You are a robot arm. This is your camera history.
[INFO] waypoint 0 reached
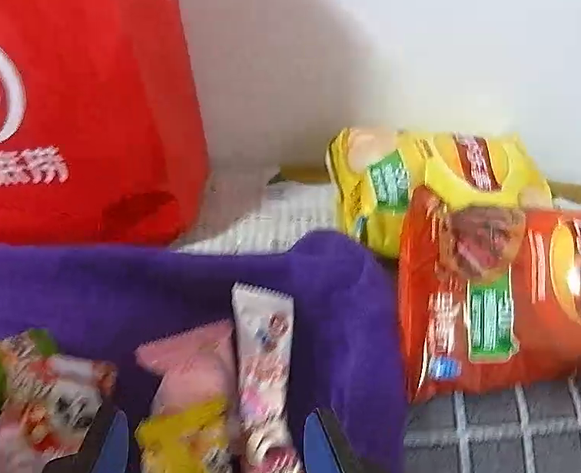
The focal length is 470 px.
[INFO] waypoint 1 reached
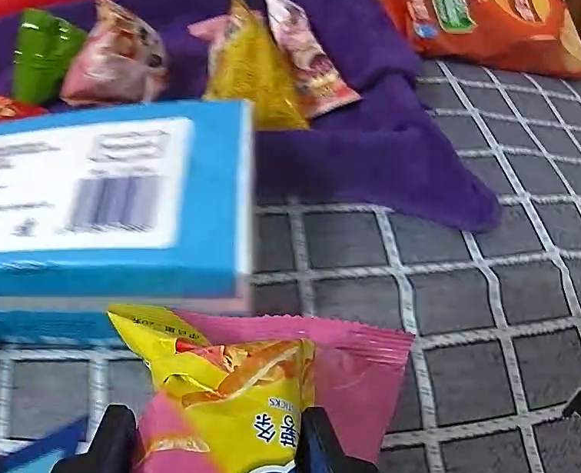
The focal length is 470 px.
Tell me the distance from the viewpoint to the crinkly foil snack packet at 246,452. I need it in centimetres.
9.0
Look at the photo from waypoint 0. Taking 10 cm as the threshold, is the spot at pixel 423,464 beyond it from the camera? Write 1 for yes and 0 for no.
1
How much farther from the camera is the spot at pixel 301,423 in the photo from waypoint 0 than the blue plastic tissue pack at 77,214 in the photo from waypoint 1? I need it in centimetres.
9.1
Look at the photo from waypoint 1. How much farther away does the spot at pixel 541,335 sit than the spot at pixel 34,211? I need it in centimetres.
3.9
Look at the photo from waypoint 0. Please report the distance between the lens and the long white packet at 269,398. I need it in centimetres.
22.3
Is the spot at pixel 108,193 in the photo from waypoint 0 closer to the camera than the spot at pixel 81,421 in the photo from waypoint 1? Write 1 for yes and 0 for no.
0
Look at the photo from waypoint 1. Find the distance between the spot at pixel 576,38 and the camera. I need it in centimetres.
32.9
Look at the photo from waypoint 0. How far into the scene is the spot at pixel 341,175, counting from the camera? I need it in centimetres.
33.5
